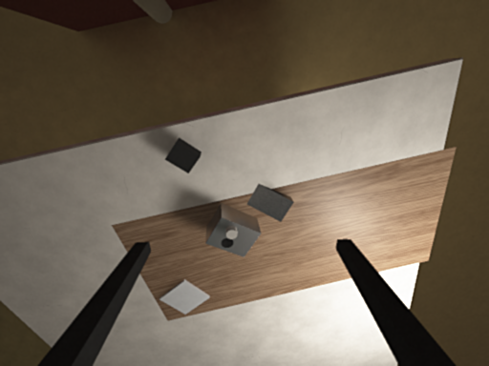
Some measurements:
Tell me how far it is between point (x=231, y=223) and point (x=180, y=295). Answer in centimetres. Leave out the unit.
23.5
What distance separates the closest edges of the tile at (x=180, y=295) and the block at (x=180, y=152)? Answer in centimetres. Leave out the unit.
24.4
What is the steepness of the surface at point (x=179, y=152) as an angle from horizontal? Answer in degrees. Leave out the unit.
0
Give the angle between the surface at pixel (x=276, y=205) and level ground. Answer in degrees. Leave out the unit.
15
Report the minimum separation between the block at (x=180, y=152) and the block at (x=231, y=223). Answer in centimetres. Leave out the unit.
8.0
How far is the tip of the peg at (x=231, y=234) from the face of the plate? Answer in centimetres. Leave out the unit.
1.2
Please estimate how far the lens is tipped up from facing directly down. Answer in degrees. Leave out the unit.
26
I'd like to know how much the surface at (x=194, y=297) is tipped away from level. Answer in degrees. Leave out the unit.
0
